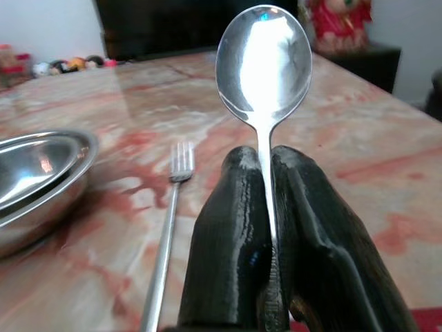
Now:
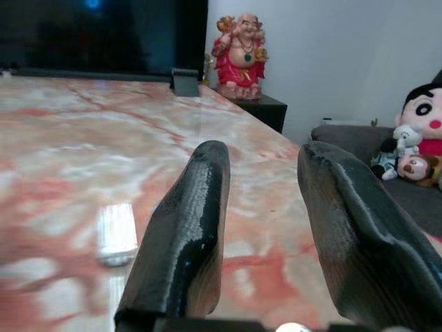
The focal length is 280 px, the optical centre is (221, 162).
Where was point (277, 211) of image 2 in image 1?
[325, 145]
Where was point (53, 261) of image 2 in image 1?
[141, 179]
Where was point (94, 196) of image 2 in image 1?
[172, 140]
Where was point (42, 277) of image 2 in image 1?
[133, 187]
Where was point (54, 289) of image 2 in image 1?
[139, 193]
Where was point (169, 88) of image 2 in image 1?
hidden
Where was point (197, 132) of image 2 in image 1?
hidden
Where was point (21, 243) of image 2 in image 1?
[124, 169]
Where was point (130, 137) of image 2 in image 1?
[208, 97]
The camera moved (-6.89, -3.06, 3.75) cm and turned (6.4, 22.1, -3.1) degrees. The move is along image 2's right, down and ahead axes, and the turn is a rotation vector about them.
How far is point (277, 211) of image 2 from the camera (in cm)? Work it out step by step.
In image 1: (325, 145)
Lens distortion: small
Without the rotation = (325, 145) rotated by (-6.4, -22.1, 3.1) degrees = (212, 179)
Disparity in x = 212 - 277 = -65 px
Pixels from centre = 212 - 221 = -9 px
Depth = (focal length * move right - pixels from centre * move ahead) / disparity = (280 * (-6.89) - (-9) * 3.75) / (-65) = (-1929.2 - (-33.75)) / (-65) = -1895.45 / (-65) = 29.2 cm
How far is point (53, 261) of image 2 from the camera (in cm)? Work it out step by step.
In image 1: (141, 179)
Lens distortion: small
Without the rotation = (141, 179) rotated by (-6.4, -22.1, 3.1) degrees = (-3, 210)
Disparity in x = -3 - 53 = -56 px
Pixels from centre = -3 - 221 = -224 px
Depth = (focal length * move right - pixels from centre * move ahead) / disparity = (280 * (-6.89) - (-224) * 3.75) / (-56) = (-1929.2 - (-840)) / (-56) = -1089.2 / (-56) = 19.4 cm
